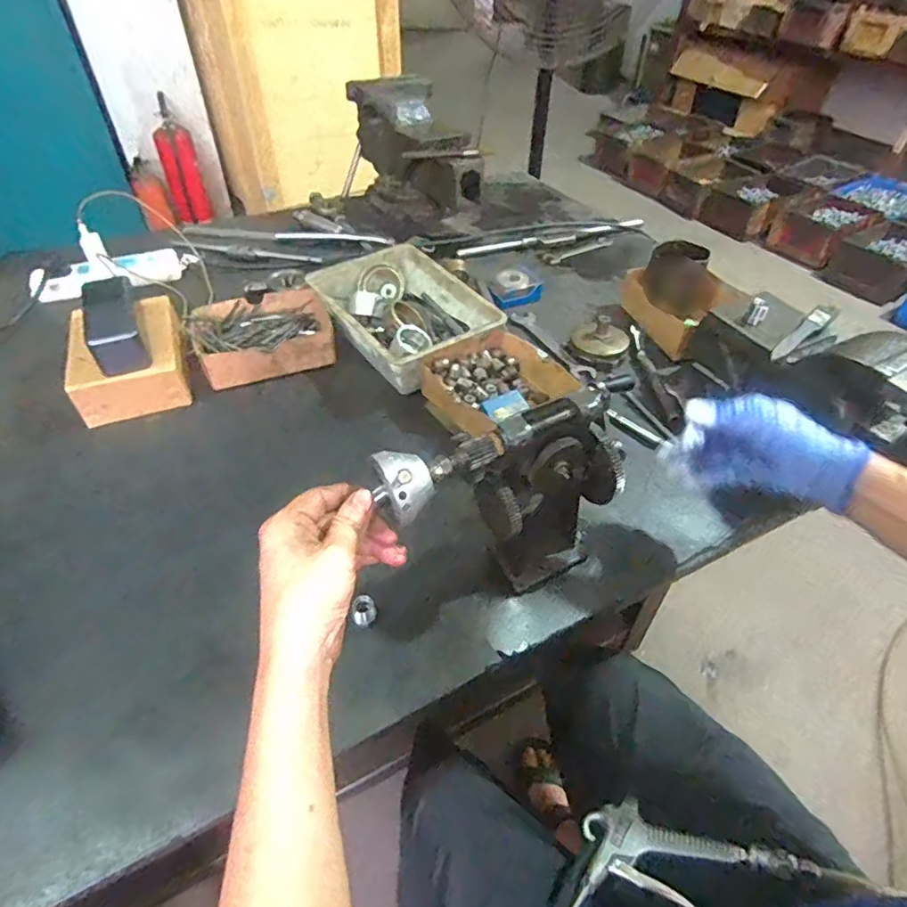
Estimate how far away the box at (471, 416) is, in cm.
67.6
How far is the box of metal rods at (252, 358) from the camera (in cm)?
74.6
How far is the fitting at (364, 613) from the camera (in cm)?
47.7
